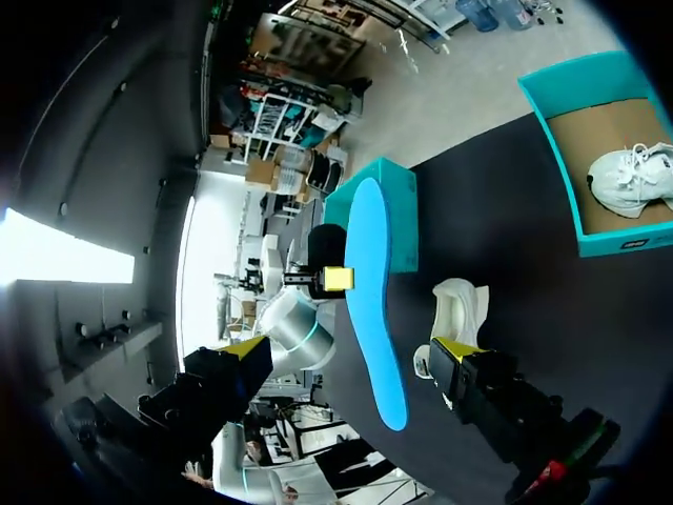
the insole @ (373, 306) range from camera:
7.4 in
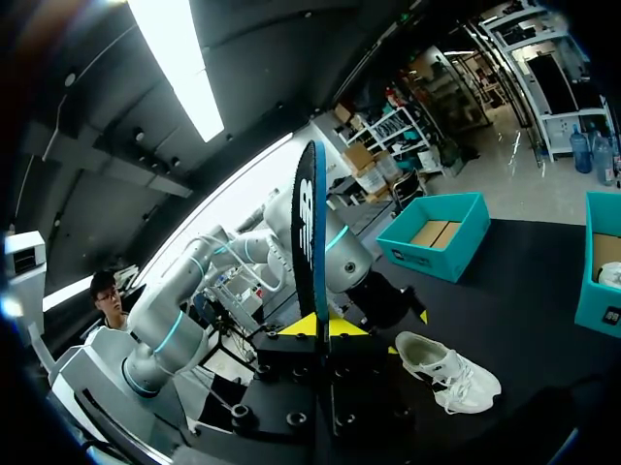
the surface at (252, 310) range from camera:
101.6 in
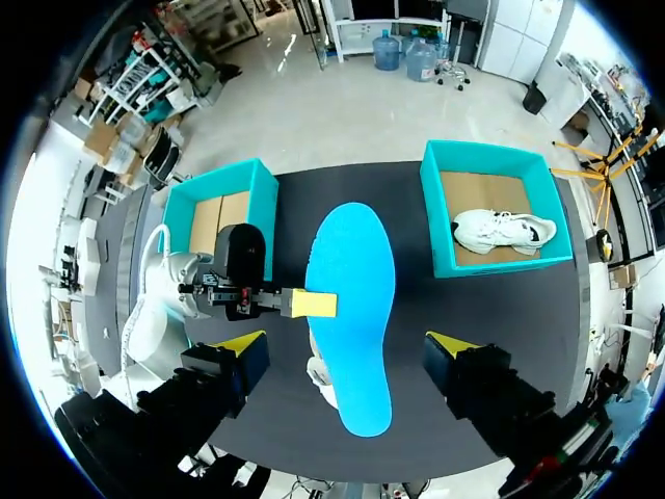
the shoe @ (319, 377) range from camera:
14.3 in
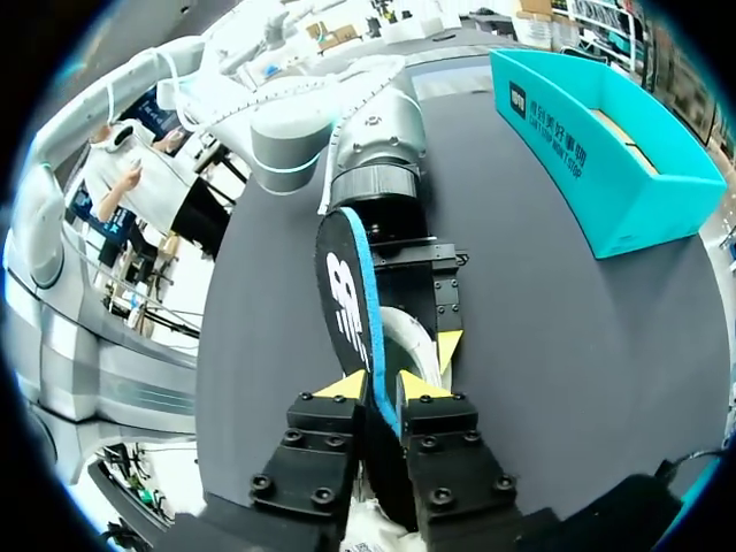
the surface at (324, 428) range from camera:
2.8 in
